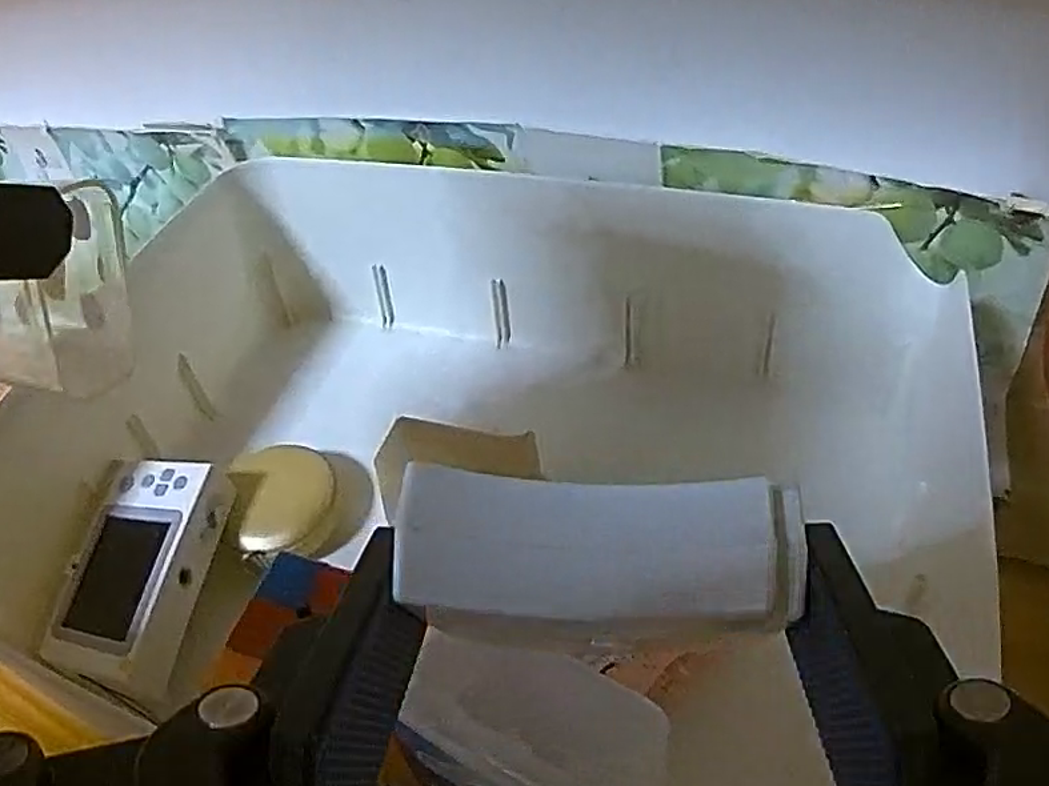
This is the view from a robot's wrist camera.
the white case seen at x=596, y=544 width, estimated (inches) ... 0.9
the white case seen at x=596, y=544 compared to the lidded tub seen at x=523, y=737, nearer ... white case
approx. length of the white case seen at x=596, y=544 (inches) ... 2.1
